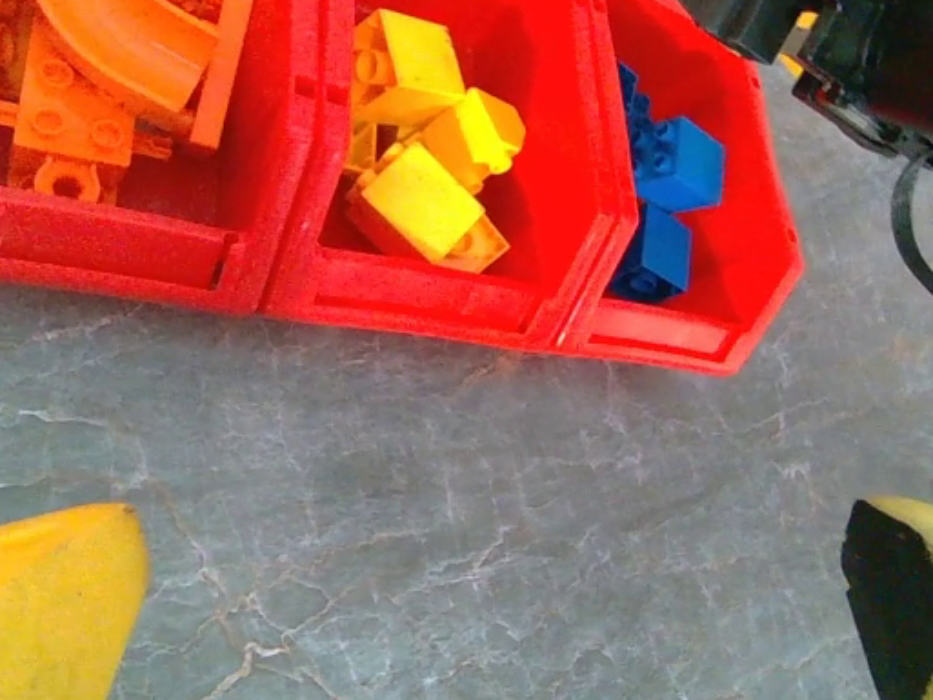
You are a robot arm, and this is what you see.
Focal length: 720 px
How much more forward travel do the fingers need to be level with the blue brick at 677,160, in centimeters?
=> 26.6 centimeters
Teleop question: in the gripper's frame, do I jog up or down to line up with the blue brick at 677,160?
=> Down
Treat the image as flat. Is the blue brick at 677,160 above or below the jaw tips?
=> Above
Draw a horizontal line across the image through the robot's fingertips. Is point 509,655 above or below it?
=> Below
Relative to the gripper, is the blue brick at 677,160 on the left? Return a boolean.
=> False
